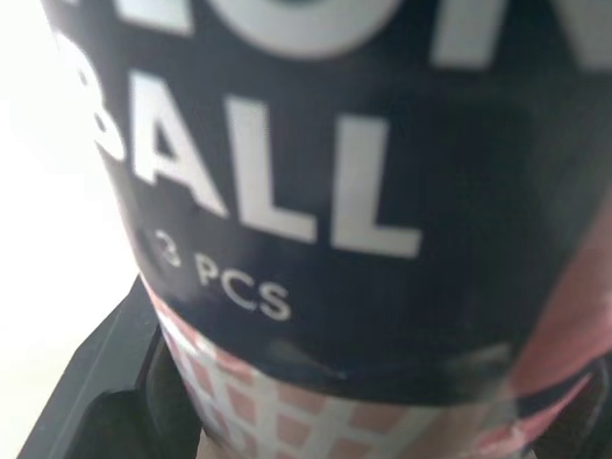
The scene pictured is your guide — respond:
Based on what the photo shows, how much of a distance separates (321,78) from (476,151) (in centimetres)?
1.3

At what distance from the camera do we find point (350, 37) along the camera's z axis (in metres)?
0.033

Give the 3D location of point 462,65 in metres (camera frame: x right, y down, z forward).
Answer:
(0.011, -0.012, 0.033)

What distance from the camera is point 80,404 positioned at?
5.5 cm

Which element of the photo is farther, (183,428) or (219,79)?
(183,428)

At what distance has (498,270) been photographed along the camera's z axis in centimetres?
4.2

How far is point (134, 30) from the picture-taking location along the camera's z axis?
0.037 meters

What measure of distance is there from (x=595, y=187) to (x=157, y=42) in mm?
38

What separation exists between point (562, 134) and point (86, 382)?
58 millimetres

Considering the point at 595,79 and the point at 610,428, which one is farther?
the point at 610,428

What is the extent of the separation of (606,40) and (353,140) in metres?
0.019

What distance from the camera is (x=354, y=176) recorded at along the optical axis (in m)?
0.038

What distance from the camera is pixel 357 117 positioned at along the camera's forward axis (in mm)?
35

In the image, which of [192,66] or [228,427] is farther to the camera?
[228,427]

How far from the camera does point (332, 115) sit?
3.6 centimetres

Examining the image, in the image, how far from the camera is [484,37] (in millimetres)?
32

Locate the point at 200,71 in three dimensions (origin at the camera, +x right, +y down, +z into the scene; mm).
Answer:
(-9, -13, 37)

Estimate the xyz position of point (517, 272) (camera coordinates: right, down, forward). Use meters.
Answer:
(0.019, 0.004, 0.042)

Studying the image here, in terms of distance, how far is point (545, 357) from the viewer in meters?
0.052
